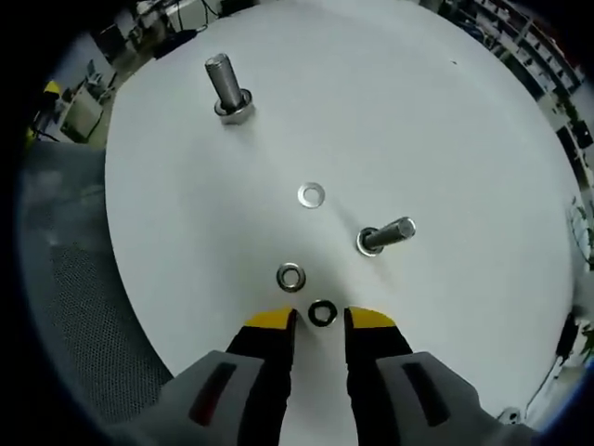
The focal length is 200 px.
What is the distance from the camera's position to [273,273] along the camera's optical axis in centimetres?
12.9

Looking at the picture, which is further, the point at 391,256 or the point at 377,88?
the point at 377,88

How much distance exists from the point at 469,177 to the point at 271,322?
0.21 meters

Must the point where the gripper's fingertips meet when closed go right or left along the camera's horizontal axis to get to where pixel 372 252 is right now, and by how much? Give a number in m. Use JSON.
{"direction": "right", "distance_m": 0.030}

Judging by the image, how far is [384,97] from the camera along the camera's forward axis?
0.16 m

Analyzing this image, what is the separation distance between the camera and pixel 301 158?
147 millimetres

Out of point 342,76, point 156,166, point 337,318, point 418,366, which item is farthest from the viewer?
point 342,76

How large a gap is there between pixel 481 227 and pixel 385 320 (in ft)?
0.47

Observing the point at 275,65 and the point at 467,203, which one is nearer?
the point at 467,203

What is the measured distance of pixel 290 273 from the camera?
0.13m

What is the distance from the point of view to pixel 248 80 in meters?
0.17

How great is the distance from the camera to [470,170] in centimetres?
14.9

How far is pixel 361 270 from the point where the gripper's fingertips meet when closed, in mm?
32

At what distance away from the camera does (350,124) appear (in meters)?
0.15

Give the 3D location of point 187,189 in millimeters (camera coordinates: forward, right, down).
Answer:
(142, -107, -29)

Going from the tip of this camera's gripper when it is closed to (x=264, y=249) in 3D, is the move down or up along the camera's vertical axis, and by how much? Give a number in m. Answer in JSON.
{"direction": "up", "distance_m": 0.037}

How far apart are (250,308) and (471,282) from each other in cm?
18.5

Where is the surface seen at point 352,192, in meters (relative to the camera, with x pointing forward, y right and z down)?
(0.142, 0.030, -0.022)

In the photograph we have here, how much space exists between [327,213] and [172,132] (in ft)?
0.61

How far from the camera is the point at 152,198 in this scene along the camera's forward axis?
0.14 m

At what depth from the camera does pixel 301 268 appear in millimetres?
130

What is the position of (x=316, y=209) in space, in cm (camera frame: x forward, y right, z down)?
(13.9, 0.4, -1.0)

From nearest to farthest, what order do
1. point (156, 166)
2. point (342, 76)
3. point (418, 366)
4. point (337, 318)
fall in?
point (418, 366), point (337, 318), point (156, 166), point (342, 76)

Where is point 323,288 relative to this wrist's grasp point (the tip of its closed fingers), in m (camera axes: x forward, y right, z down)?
(0.000, -0.004, -0.011)

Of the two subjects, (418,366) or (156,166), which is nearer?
(418,366)

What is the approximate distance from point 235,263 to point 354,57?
0.886ft

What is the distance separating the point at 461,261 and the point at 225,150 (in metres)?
0.22
